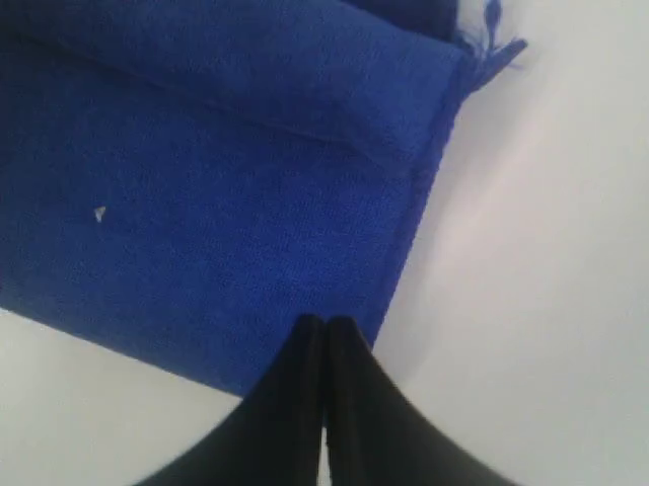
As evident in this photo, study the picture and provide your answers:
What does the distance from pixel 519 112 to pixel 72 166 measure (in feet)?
0.510

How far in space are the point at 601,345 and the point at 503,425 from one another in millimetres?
41

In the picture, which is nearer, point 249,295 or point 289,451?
point 289,451

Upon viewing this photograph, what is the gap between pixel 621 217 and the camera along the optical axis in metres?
0.161

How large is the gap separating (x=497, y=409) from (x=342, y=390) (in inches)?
4.20

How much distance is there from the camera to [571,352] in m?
0.165

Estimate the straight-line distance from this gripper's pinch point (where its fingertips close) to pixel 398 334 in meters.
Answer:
0.057

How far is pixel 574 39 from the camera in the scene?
0.160 m

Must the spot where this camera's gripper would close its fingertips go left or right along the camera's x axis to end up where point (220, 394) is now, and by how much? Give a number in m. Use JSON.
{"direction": "left", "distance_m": 0.036}

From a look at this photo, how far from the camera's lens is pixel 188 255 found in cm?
17.7

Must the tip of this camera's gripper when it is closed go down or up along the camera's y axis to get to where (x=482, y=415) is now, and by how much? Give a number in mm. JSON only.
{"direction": "down", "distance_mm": 34}

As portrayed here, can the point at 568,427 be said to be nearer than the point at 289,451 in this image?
No

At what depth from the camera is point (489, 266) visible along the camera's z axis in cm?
16.6

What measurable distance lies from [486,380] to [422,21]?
12.0cm

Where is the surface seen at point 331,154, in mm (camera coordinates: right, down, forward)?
(3, -23, 171)

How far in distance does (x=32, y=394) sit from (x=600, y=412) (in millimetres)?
199

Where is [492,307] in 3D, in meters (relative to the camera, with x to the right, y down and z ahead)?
(0.056, 0.029, 0.167)

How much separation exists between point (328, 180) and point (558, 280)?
8.2 cm

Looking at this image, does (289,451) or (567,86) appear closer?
(289,451)

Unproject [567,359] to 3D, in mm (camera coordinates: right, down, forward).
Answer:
(80, 46, 165)

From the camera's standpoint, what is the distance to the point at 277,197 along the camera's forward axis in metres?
0.173

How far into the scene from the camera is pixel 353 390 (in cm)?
8.3

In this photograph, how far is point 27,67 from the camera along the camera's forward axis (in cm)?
18.2

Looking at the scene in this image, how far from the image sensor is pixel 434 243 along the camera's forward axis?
0.549 ft

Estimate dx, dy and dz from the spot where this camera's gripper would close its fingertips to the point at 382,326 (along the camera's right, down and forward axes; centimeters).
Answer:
(2.1, 0.4, 5.1)
